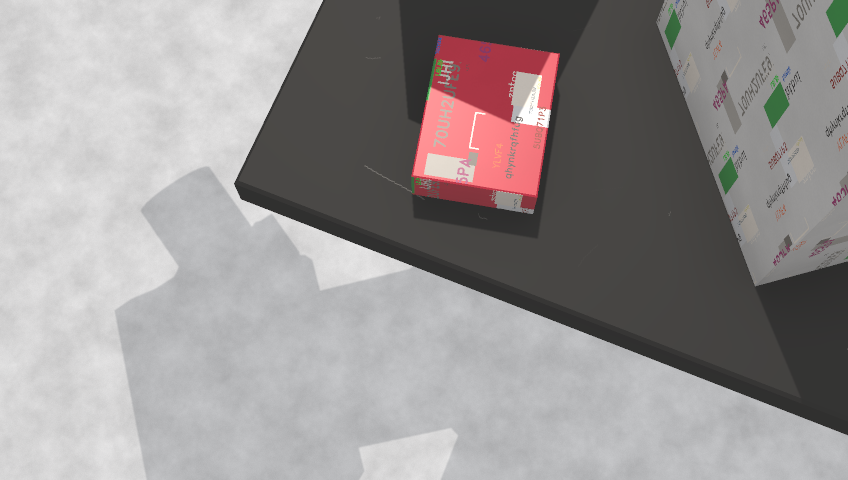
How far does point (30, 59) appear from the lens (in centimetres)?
166.6

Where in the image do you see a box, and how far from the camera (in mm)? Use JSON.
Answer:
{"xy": [485, 124], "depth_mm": 603}

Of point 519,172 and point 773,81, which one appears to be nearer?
point 773,81

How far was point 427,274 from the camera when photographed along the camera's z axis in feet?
5.138

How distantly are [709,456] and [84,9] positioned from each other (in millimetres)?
1073

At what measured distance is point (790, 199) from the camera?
1.735 feet

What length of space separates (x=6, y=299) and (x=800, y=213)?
126.9 cm

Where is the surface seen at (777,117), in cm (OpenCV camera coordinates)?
(15.8, -5.5, 52.0)

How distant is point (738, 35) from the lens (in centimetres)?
53.9

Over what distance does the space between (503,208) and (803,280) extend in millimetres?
160

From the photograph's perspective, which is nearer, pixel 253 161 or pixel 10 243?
pixel 253 161

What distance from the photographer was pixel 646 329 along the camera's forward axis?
598mm

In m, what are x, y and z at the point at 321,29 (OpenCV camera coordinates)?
(-0.057, -0.118, 0.651)

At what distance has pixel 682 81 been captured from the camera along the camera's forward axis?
633 mm

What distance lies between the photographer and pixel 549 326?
154.3 centimetres

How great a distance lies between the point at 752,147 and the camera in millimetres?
558

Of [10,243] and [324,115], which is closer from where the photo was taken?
[324,115]

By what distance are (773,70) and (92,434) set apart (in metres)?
1.195
